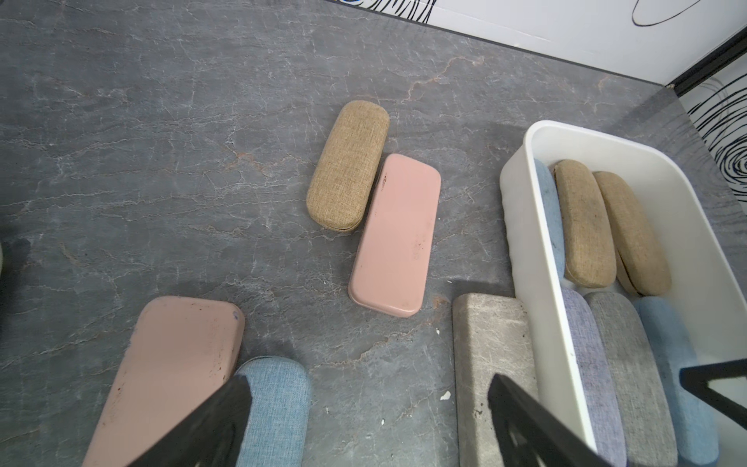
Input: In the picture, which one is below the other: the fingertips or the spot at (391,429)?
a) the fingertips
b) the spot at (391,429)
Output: b
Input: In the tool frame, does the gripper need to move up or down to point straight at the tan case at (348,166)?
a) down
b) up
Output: b
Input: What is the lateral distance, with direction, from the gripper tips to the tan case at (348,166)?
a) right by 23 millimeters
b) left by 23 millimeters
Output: b
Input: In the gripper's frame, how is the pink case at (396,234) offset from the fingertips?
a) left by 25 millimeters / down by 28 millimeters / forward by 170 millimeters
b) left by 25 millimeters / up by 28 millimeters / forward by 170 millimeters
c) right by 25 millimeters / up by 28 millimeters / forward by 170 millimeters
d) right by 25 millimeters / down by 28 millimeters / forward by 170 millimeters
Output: d
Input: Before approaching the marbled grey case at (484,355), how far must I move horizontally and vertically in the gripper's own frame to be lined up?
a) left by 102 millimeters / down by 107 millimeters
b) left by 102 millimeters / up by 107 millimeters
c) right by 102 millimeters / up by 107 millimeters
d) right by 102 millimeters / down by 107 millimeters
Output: d
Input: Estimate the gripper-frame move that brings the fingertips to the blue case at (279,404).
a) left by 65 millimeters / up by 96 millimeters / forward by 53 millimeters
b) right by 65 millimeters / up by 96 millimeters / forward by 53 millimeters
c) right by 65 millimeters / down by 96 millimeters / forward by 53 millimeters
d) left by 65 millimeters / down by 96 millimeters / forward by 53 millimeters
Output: d
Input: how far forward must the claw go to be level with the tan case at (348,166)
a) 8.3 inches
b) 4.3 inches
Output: a
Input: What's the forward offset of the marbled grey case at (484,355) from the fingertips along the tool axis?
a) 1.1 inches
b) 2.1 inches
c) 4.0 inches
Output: c
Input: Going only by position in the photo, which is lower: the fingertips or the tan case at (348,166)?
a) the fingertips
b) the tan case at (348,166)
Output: a
